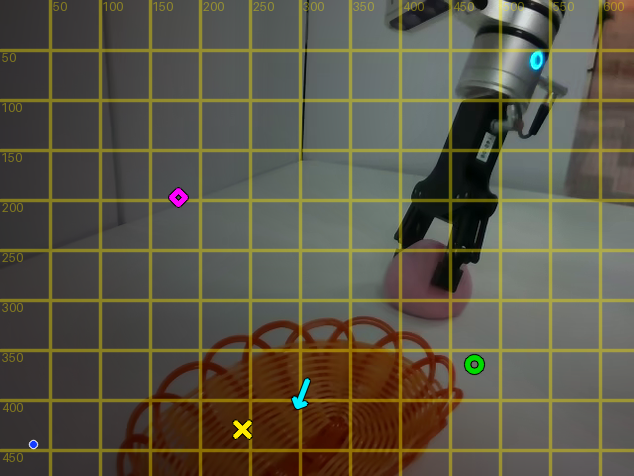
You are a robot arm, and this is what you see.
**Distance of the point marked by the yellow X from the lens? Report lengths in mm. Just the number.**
286

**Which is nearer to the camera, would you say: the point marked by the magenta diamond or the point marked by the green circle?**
point marked by the green circle

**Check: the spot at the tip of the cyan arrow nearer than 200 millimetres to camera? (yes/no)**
no

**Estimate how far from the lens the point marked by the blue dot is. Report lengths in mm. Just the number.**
296

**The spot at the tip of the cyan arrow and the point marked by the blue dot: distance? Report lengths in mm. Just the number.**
129

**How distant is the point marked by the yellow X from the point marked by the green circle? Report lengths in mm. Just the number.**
161

